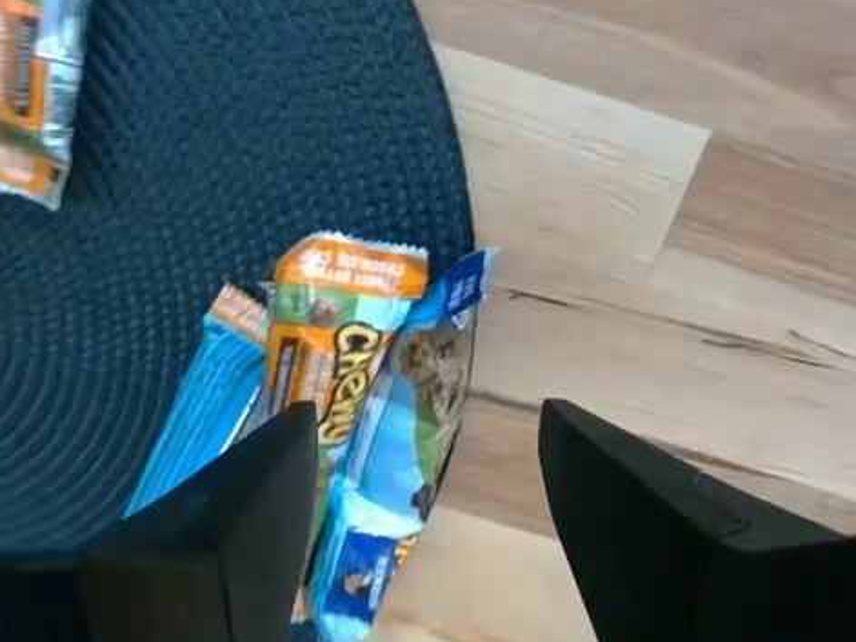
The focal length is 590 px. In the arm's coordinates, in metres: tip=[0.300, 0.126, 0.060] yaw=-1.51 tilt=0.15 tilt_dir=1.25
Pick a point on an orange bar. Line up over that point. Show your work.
Orange bar: pixel (326, 348)
Where the gripper would land: (439, 337)
Error right in the picture ~ -0.028 m
Error up in the picture ~ -0.001 m
Picture right, in the arm's axes = (cos(yaw), sin(yaw)) = (cos(-1.51), sin(-1.51)) = (0.061, -0.998)
Picture up, in the arm's axes = (-sin(yaw), cos(yaw)) = (0.998, 0.061)
Move = error right * picture right + error up * picture up = -0.028 * (0.061, -0.998) + (-0.001) * (0.998, 0.061) = (-0.003, 0.028) m
Target = tip + move = (0.300, 0.126) + (-0.003, 0.028) = (0.297, 0.154) m
Length of the move = sqrt((-0.003)**2 + 0.028**2) = 0.028 m
Already lined up (within 0.02 m)? 0.028 >= 0.02, so no
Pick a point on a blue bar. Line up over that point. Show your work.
Blue bar: pixel (408, 439)
Where the gripper would land: (439, 337)
Error right in the picture ~ -0.008 m
Error up in the picture ~ -0.027 m
Picture right, in the arm's axes = (cos(yaw), sin(yaw)) = (cos(-1.51), sin(-1.51)) = (0.061, -0.998)
Picture up, in the arm's axes = (-sin(yaw), cos(yaw)) = (0.998, 0.061)
Move = error right * picture right + error up * picture up = -0.008 * (0.061, -0.998) + (-0.027) * (0.998, 0.061) = (-0.027, 0.006) m
Target = tip + move = (0.300, 0.126) + (-0.027, 0.006) = (0.273, 0.132) m
Length of the move = sqrt((-0.027)**2 + 0.006**2) = 0.028 m
Already lined up (within 0.02 m)? 0.028 >= 0.02, so no
